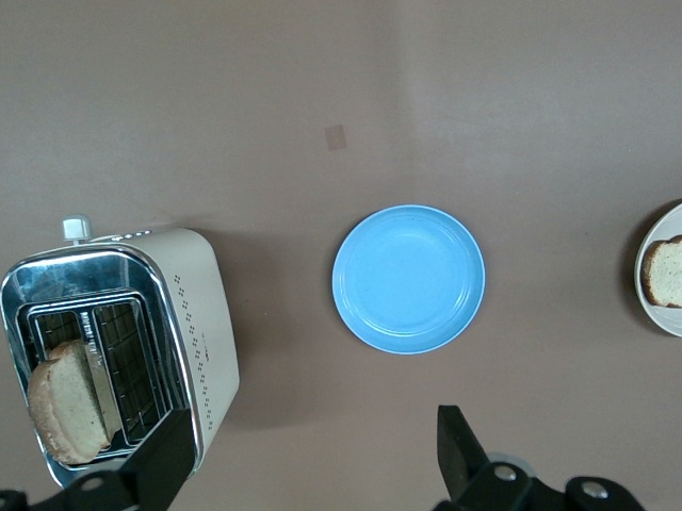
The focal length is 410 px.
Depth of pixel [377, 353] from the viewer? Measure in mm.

574

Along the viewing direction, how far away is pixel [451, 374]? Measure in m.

0.581

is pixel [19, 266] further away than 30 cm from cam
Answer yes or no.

yes

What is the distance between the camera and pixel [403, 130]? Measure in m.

0.525

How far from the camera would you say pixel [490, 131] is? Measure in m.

0.528

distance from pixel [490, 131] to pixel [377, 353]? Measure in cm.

33.1

